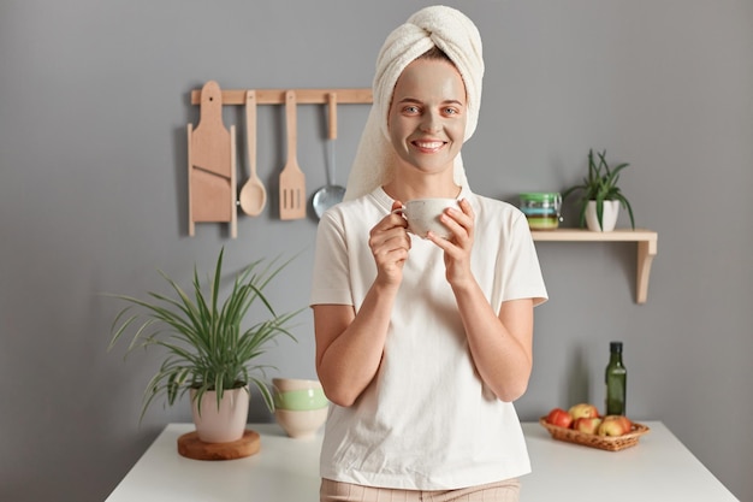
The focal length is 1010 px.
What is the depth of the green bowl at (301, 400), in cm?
233.6
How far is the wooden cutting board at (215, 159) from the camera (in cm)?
246.1
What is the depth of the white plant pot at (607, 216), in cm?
238.9
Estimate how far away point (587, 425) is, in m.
2.338
